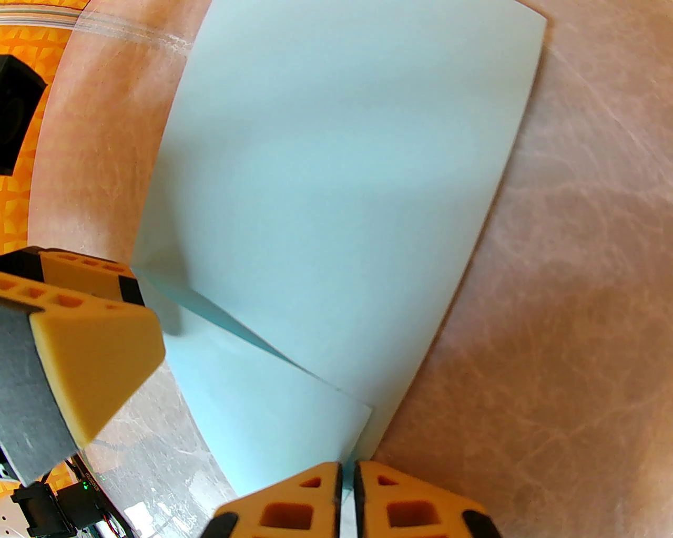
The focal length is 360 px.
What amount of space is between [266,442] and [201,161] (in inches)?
3.79

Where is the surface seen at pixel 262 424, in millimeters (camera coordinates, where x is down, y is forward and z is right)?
(44, 105, -25)

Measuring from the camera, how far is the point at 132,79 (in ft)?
0.471

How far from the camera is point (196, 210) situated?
109 mm

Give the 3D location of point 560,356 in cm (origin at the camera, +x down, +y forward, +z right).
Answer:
(1.4, 6.2, 4.6)

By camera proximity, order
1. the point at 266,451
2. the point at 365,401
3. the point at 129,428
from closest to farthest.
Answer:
1. the point at 365,401
2. the point at 266,451
3. the point at 129,428

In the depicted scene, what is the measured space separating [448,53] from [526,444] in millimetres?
92

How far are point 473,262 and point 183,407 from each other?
12.9 centimetres

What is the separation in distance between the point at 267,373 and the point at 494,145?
0.084 m

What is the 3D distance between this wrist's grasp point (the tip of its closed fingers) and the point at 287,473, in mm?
27

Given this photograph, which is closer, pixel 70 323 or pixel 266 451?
pixel 70 323

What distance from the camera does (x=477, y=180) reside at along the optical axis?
6.7cm

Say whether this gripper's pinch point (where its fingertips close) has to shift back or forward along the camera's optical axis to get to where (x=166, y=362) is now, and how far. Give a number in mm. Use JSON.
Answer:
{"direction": "forward", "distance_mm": 47}

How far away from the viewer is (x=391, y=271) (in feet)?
0.256

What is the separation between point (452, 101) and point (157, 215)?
0.114 metres

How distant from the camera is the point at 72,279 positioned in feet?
0.336

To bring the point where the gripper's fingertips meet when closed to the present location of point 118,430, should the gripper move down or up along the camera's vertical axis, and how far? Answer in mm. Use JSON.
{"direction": "down", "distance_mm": 51}

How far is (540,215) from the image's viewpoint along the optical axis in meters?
0.061

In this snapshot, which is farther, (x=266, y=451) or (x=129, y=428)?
(x=129, y=428)

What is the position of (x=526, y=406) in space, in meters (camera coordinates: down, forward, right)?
(0.026, 0.066, 0.041)

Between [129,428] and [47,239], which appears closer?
[129,428]

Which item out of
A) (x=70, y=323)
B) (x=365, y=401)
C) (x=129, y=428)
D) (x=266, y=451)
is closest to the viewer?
(x=70, y=323)

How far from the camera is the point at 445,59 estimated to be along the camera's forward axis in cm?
6.5

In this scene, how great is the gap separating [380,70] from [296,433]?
10.2cm

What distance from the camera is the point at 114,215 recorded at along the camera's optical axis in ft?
0.509

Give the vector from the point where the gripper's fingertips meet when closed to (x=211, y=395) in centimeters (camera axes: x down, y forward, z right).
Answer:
(-1.0, 2.8, -4.9)

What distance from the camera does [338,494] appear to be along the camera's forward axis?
0.234 ft
